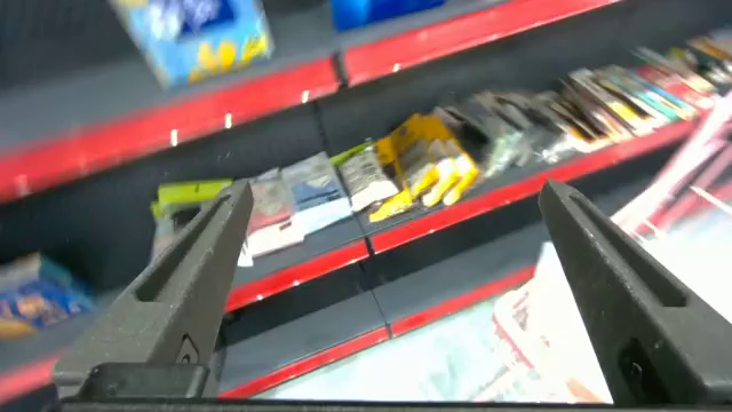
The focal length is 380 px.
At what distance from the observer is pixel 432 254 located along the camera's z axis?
45.23 inches

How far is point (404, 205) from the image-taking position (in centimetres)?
79.2

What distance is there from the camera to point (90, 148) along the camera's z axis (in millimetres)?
438

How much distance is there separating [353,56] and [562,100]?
759 mm

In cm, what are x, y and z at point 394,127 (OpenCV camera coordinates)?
(7.5, -20.0, 94.6)

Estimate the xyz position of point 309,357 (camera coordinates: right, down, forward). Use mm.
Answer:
(-153, 422, 1039)

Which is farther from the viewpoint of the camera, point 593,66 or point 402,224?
point 593,66

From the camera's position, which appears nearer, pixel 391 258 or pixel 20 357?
pixel 20 357

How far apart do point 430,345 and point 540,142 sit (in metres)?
0.64

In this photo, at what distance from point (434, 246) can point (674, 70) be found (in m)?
0.83

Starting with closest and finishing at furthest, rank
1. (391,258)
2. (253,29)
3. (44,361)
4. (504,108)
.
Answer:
(253,29) < (44,361) < (504,108) < (391,258)

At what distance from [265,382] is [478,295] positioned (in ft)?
2.13

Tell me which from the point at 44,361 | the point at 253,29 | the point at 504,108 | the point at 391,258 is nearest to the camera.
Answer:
the point at 253,29

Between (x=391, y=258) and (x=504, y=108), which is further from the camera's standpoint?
(x=391, y=258)

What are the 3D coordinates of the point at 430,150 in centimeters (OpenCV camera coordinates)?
(14.8, -12.5, 83.2)

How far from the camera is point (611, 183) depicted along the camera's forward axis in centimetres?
122.4

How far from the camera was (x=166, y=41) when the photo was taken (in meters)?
0.41

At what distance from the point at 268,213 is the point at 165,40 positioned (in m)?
0.47

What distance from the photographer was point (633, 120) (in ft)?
2.82

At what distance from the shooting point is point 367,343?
1.06m

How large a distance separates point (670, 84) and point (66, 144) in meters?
1.31

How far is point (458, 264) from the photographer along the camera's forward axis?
3.723 ft

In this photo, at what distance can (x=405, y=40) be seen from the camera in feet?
1.57
